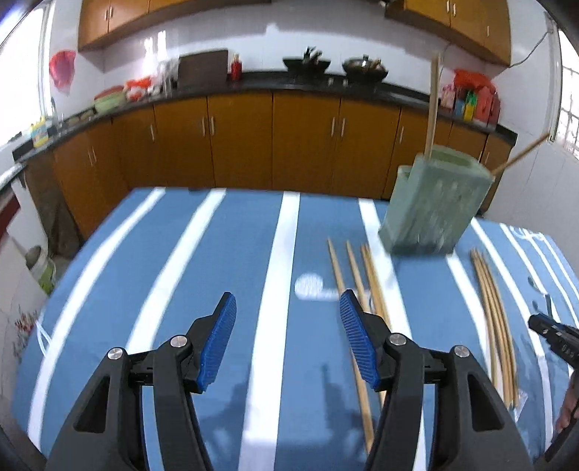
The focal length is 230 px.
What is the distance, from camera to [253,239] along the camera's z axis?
1.023 feet

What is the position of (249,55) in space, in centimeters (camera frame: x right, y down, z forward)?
(-30.5, -139.2, 135.2)

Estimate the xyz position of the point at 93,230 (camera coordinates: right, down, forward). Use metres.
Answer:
(-1.293, -0.036, 1.104)

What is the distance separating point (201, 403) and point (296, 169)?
4.601 ft

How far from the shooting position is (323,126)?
1233 mm

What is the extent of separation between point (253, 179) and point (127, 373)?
58.56 inches

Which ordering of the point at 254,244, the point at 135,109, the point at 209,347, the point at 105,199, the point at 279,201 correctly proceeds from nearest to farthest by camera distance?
1. the point at 209,347
2. the point at 254,244
3. the point at 279,201
4. the point at 135,109
5. the point at 105,199

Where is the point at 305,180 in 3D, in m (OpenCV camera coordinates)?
(0.107, -0.363, 1.473)

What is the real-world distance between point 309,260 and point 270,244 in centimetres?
5.7

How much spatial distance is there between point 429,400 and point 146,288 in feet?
1.095

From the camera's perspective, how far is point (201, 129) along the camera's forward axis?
1225 millimetres

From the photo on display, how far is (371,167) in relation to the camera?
139.6 centimetres

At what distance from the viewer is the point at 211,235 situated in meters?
0.313

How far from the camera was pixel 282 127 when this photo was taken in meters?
1.240

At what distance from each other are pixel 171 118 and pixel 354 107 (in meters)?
1.111

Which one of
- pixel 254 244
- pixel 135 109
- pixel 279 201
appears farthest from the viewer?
pixel 135 109

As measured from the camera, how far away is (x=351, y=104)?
1.134m

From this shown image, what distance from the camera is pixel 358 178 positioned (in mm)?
1456

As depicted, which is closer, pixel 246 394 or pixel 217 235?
pixel 246 394

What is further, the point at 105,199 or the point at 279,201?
the point at 105,199

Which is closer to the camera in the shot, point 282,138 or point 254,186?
point 282,138

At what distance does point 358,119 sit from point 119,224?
1.305 m

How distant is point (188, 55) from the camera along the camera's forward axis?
1.270m
